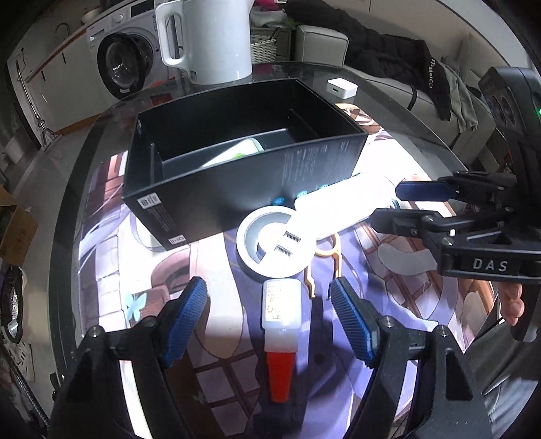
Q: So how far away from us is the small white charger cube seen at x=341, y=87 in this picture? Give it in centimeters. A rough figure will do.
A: Depth: 31 cm.
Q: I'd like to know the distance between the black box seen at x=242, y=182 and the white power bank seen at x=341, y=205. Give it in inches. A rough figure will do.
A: Somewhere around 3 in.
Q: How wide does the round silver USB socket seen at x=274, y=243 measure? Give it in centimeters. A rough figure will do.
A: 6 cm or so.
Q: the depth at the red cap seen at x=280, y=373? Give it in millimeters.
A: Depth: 104 mm.
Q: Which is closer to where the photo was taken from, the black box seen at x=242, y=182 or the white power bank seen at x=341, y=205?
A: That's the black box.
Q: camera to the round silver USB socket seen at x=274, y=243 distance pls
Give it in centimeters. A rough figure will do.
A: Somewhere near 15 cm.
